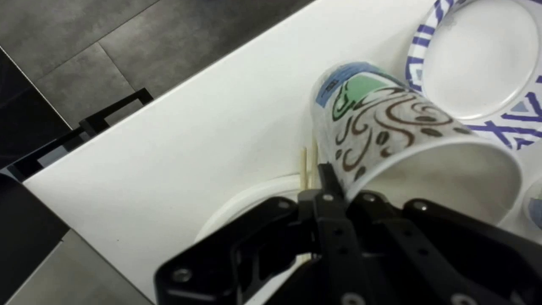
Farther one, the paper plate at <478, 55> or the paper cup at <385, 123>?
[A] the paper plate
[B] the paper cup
[A]
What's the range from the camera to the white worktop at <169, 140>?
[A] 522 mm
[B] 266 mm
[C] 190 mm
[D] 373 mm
[B]
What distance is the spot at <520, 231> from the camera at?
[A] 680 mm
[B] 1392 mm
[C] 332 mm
[C]
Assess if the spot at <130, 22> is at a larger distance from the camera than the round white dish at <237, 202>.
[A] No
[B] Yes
[B]
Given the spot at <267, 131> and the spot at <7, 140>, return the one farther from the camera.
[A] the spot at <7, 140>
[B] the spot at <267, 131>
[A]
